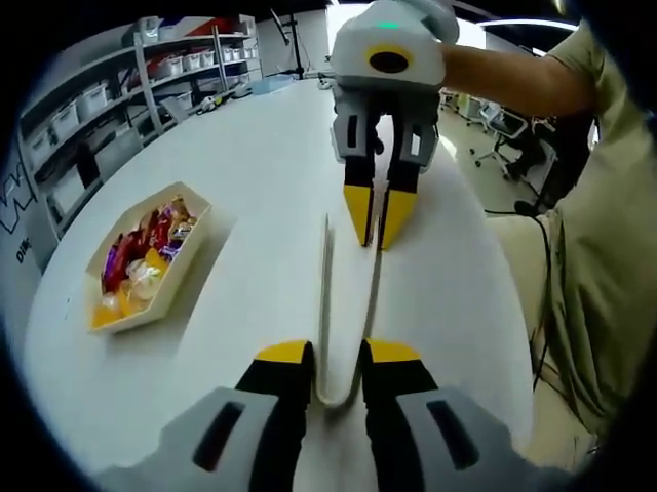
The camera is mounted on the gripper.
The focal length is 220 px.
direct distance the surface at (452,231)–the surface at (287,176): 196 mm
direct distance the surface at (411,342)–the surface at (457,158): 2446 mm
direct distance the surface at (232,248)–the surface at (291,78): 1556 mm
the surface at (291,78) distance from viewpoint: 1173 mm
